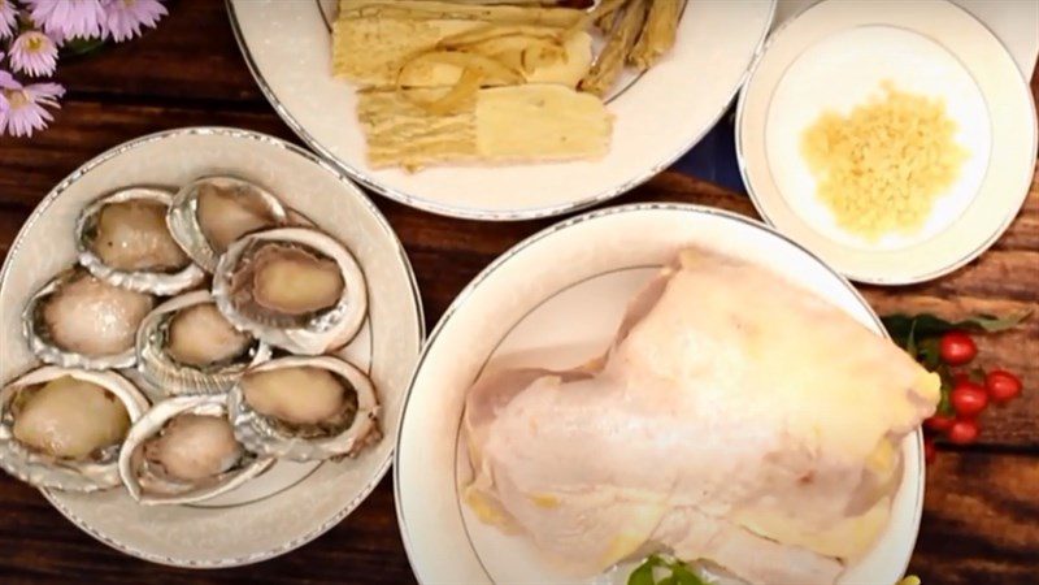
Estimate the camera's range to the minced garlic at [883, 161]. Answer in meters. 0.971m
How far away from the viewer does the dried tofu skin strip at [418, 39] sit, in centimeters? 93.6cm
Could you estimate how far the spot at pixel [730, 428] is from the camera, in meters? 0.876m
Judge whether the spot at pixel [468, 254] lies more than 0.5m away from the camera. yes
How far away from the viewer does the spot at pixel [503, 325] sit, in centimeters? 92.6cm
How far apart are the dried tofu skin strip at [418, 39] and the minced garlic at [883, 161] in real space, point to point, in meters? 0.241m
